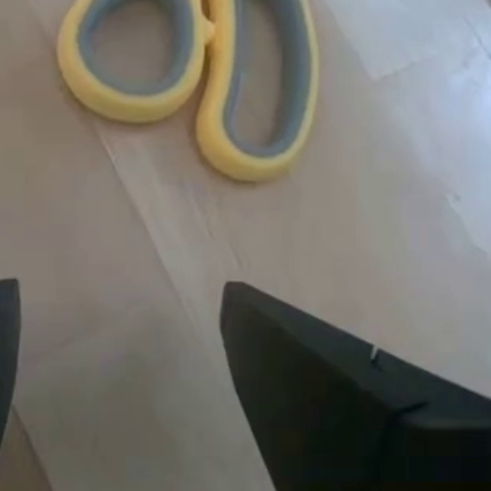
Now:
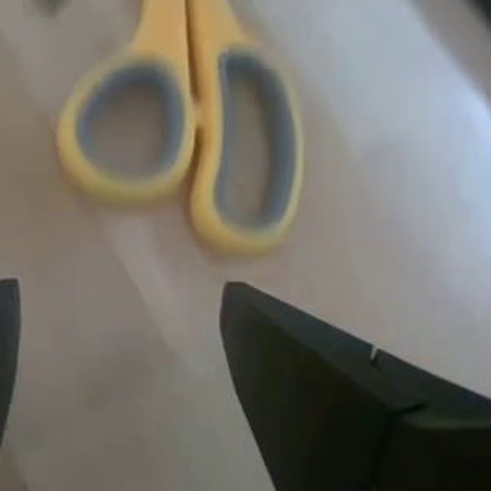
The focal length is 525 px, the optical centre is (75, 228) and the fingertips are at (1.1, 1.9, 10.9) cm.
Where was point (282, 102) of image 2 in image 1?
[298, 22]
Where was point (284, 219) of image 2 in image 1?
[294, 144]
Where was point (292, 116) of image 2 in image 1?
[308, 38]
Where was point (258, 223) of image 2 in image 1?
[268, 146]
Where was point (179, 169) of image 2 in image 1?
[187, 88]
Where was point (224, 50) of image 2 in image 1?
out of view
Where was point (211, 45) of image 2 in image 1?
out of view
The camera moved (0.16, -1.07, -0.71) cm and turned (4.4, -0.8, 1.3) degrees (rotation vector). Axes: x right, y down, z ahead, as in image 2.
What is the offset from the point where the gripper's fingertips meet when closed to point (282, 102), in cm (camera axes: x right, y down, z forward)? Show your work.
Same point in image 1: (298, 22)
Lens distortion: small
Without the rotation = (298, 22) rotated by (-4.4, 0.8, -1.3) degrees = (296, 61)
Shift in y = 61 - 102 = -41 px
Pixels from centre = 61 - 228 = -167 px
Depth = (focal length · move down - pixels from centre · move ahead) / shift = (525 · (-1.07) - (-167) · (-0.71)) / (-41) = (-561.75 - 118.57) / (-41) = -680.32 / (-41) = 16.6 cm
Right of the camera = (x - centre x) · depth / focal length = (282 - 75) · 16.6 / 525 = 6.5 cm
Down from the camera = (y - centre y) · depth / focal length = (102 - 228) · 16.6 / 525 = -4.0 cm
From the fingertips = (right, down, depth) - fingertips = (6.5, -4.0, 16.6) - (1.1, 1.9, 10.9) = (5.4, -5.9, 5.7) cm
Would closing now pinch that exact spot? no
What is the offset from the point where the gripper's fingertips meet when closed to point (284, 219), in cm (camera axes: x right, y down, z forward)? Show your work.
Same point in image 1: (294, 144)
Lens distortion: small
Without the rotation = (294, 144) rotated by (-4.4, 0.8, -1.3) degrees = (299, 180)
Shift in y = 180 - 219 = -39 px
Pixels from centre = 180 - 228 = -48 px
Depth = (focal length · move down - pixels from centre · move ahead) / shift = (525 · (-1.07) - (-48) · (-0.71)) / (-39) = (-561.75 - 34.08) / (-39) = -595.83 / (-39) = 15.3 cm
Right of the camera = (x - centre x) · depth / focal length = (284 - 75) · 15.3 / 525 = 6.1 cm
Down from the camera = (y - centre y) · depth / focal length = (219 - 228) · 15.3 / 525 = -0.3 cm
From the fingertips = (right, down, depth) - fingertips = (6.1, -0.3, 15.3) - (1.1, 1.9, 10.9) = (5.0, -2.2, 4.4) cm
Would closing now pinch that exact spot? no
